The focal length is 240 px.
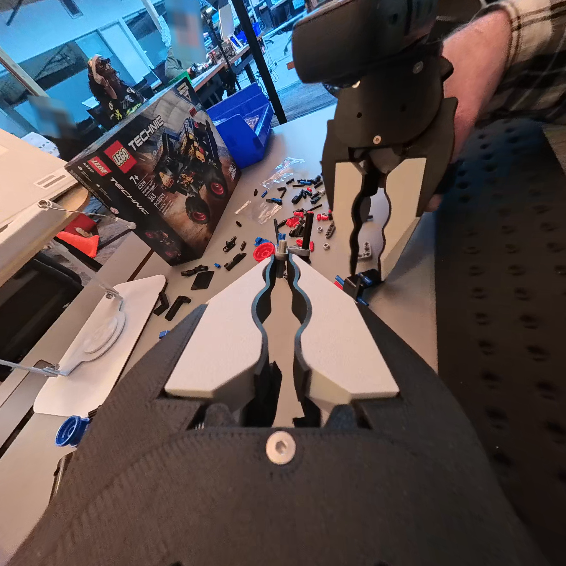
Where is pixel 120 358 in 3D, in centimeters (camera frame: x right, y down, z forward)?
(-22.7, 10.5, 33.2)

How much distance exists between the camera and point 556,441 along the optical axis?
0.399ft

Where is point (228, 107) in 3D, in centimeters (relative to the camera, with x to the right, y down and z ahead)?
(-14.6, -46.8, 63.2)

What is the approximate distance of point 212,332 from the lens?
81 mm

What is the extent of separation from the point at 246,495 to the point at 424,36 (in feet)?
0.733

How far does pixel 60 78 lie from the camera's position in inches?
190.61

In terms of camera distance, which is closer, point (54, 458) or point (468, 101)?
point (468, 101)

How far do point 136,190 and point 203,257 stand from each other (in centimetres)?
13.4

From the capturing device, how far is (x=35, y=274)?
1.053 metres

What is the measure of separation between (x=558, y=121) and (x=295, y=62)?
0.899 ft

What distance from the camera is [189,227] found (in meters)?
0.389

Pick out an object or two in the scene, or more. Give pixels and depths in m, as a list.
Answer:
- small grey assembly (283, 249): 0.139 m

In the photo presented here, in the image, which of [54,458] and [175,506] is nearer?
[175,506]

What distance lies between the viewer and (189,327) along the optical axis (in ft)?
0.275

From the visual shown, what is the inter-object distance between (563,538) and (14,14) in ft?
27.230

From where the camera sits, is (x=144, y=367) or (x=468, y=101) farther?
(x=468, y=101)

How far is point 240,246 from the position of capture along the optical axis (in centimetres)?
37.0

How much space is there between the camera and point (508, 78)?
18.8 cm
